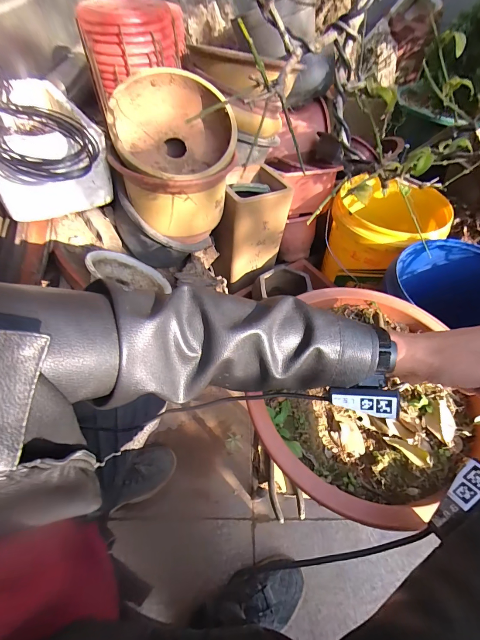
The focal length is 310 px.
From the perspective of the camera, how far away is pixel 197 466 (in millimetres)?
814

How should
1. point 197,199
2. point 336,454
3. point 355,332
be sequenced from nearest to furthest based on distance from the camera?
point 355,332 → point 336,454 → point 197,199

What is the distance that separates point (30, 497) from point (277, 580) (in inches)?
24.43

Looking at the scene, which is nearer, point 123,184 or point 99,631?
point 99,631

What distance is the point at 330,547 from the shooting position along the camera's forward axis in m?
0.69

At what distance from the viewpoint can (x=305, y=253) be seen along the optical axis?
111.3cm

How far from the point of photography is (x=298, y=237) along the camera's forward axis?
1.05m

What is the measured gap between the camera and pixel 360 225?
0.80 metres

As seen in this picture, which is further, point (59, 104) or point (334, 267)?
point (334, 267)

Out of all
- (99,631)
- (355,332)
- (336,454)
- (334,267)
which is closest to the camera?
(99,631)

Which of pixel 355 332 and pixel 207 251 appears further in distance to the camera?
pixel 207 251

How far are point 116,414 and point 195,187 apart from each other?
464 mm

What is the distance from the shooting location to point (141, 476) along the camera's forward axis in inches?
29.38

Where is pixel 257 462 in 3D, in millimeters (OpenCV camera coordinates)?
(29, 238, 517)

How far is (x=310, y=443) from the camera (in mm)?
368

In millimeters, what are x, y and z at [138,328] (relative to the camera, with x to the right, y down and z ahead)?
(-82, 7, 250)

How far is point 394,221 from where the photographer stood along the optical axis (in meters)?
0.99

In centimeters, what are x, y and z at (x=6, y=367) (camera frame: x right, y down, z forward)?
(-12.9, 2.6, 17.1)

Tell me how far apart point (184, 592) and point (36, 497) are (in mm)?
619

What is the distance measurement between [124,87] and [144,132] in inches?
3.63

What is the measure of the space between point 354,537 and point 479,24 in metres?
1.23

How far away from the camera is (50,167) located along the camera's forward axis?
51.5 centimetres

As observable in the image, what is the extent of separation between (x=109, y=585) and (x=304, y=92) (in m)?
1.26
